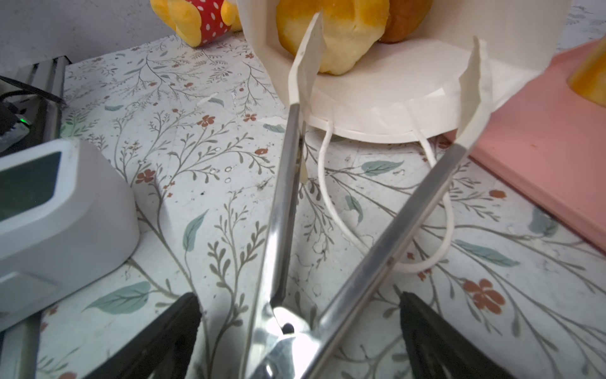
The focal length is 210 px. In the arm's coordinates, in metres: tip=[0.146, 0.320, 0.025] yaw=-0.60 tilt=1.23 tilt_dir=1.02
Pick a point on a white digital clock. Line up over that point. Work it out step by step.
White digital clock: pixel (49, 213)
Where the gripper would land: (302, 313)
Gap right in the picture ~ -0.107 m
Gap up in the picture ~ 0.029 m
Picture right, in the arm's axes = (cos(yaw), sin(yaw)) = (cos(-0.60), sin(-0.60)) = (0.825, -0.565)
Picture up, in the arm's axes = (-sin(yaw), cos(yaw)) = (0.565, 0.825)
Move = gap right * picture right + gap up * picture up = -0.107 * (0.825, -0.565) + 0.029 * (0.565, 0.825) = (-0.072, 0.084) m
Goal = tip + move = (0.146, 0.320) + (-0.072, 0.084) = (0.074, 0.404) m
Length of the move = sqrt((-0.072)**2 + 0.084**2) = 0.111 m
Lined up to begin with (within 0.02 m)? 0.111 >= 0.02, so no
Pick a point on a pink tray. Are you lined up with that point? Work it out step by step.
Pink tray: pixel (525, 157)
Where the gripper would land: (302, 313)
Gap right in the picture ~ 0.159 m
Gap up in the picture ~ 0.085 m
Picture right, in the arm's axes = (cos(yaw), sin(yaw)) = (cos(-0.60), sin(-0.60)) = (0.825, -0.565)
Picture up, in the arm's axes = (-sin(yaw), cos(yaw)) = (0.565, 0.825)
Move = gap right * picture right + gap up * picture up = 0.159 * (0.825, -0.565) + 0.085 * (0.565, 0.825) = (0.179, -0.020) m
Goal = tip + move = (0.146, 0.320) + (0.179, -0.020) = (0.325, 0.300) m
Length of the move = sqrt(0.179**2 + (-0.020)**2) = 0.180 m
Lined up (within 0.02 m)? 0.180 >= 0.02, so no
